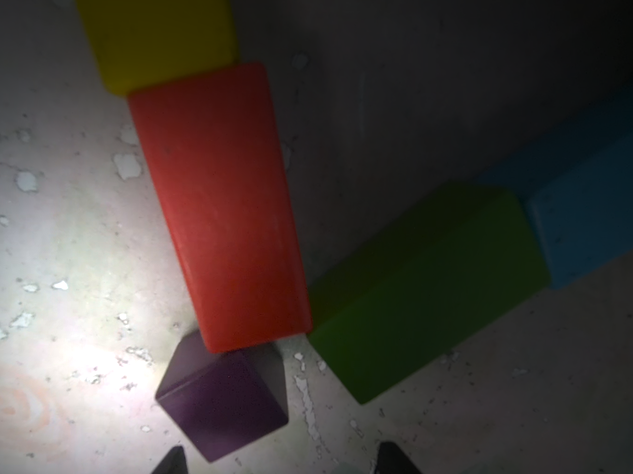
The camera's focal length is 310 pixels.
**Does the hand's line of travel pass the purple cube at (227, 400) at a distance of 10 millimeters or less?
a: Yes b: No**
b

